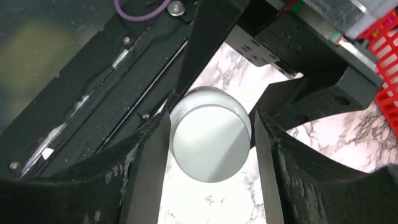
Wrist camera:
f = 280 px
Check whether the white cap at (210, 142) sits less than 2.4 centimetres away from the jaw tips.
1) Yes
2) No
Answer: 1)
